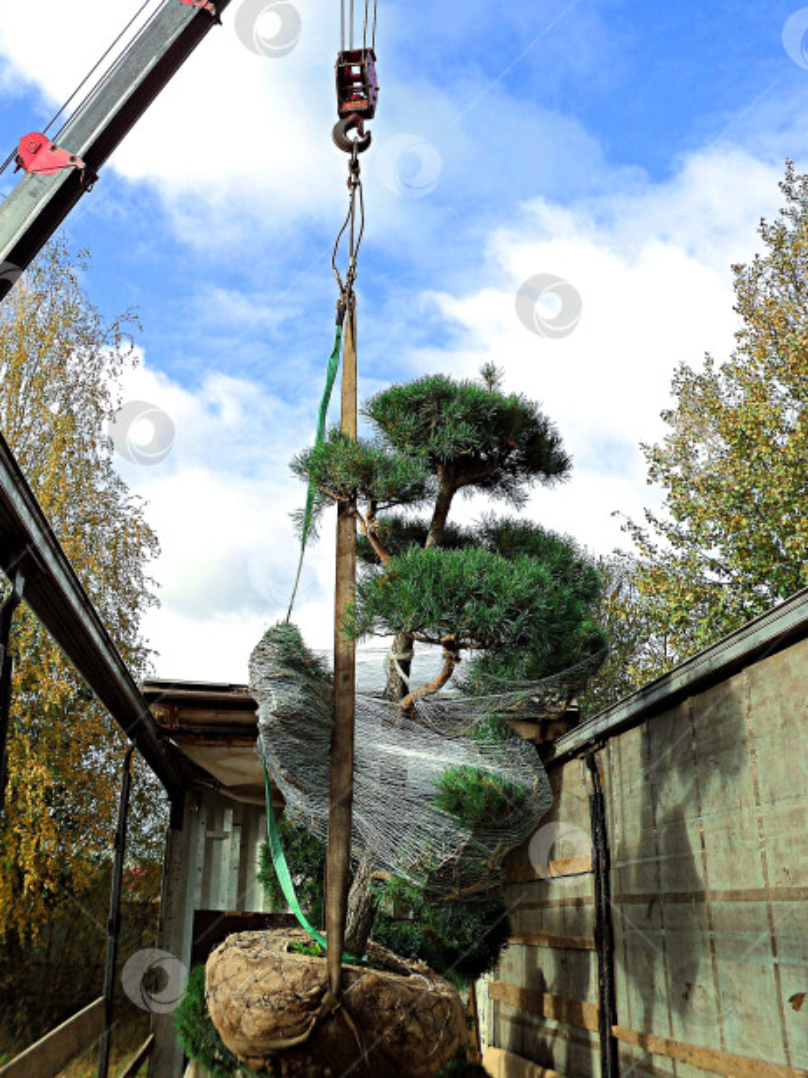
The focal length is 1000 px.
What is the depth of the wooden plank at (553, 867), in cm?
402.3
